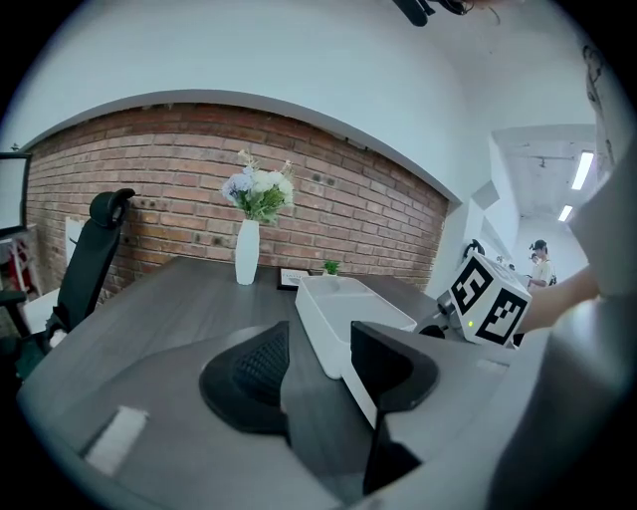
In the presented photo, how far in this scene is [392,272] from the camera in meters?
0.938

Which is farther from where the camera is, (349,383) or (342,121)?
(342,121)

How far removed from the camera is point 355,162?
677 mm

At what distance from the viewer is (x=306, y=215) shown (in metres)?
0.669

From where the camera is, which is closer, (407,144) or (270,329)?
(270,329)

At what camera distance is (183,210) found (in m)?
0.490

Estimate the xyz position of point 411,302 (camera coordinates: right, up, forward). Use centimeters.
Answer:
(39.2, -20.7, 56.6)

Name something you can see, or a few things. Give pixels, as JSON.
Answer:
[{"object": "grey table", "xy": [150, 310]}]

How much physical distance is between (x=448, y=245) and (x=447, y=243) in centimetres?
2.0

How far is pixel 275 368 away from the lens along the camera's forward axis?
76 millimetres

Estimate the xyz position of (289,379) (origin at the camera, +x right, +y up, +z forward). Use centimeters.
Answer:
(-4.8, -19.7, 19.3)

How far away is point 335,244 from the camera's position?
0.752 meters

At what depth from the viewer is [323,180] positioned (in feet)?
2.142

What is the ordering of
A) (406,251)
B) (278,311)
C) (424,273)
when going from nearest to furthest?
1. (278,311)
2. (406,251)
3. (424,273)

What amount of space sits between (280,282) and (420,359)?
508mm

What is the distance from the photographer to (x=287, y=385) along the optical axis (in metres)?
0.181

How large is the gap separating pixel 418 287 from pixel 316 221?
101.7 centimetres

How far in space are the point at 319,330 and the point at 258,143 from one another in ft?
2.316
